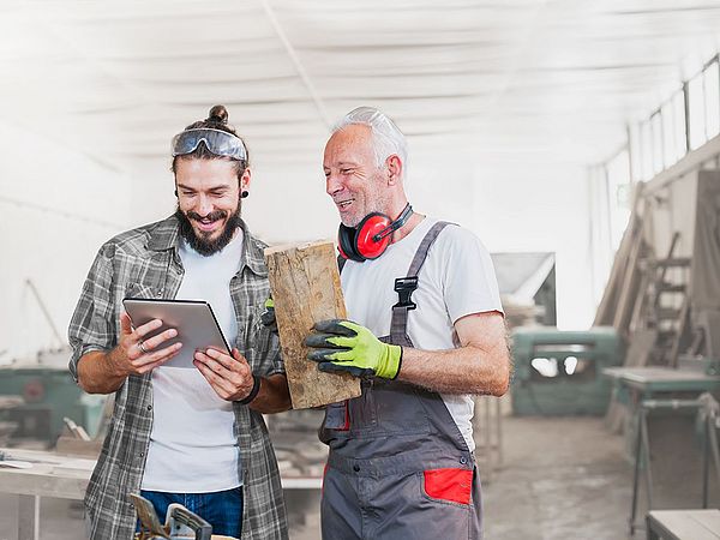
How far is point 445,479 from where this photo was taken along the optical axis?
165cm

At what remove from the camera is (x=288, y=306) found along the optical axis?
1.61 meters

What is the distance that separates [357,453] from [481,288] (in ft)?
1.30

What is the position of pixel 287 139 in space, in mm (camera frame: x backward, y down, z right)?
(-4309, -633, -353)

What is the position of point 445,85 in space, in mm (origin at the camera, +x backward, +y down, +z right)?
(-4340, -901, 420)

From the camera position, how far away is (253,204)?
4227 mm

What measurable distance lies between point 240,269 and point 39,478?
54.5 inches

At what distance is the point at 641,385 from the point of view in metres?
4.20

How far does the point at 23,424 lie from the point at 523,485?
255 cm

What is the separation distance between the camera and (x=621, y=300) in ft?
14.0

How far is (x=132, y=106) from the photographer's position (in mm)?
4438

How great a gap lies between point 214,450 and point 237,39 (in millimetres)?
2753

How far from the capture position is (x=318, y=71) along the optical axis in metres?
4.25

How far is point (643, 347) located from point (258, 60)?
90.4 inches

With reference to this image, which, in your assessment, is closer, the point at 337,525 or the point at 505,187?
the point at 337,525

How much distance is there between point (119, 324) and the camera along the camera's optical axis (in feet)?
6.13

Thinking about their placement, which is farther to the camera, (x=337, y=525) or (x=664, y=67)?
(x=664, y=67)

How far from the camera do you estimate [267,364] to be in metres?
1.92

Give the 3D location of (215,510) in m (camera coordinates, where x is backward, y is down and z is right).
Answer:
(-1.83, 0.50, -0.30)

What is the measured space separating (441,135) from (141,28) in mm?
1506

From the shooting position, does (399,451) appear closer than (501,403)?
Yes
